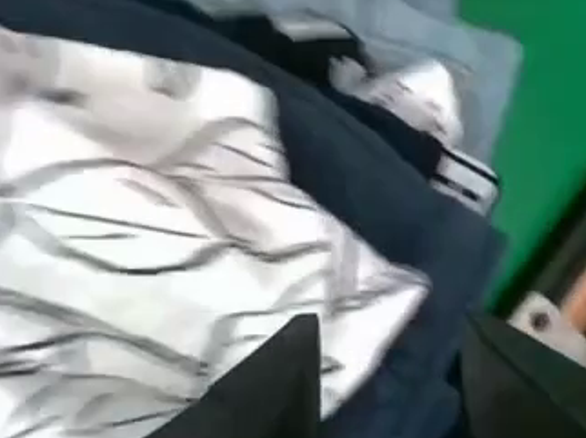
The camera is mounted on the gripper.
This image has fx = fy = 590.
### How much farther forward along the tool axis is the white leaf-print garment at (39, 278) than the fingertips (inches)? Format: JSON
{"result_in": 0.9}

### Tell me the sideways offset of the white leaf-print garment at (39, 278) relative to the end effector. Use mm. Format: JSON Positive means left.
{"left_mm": 79}

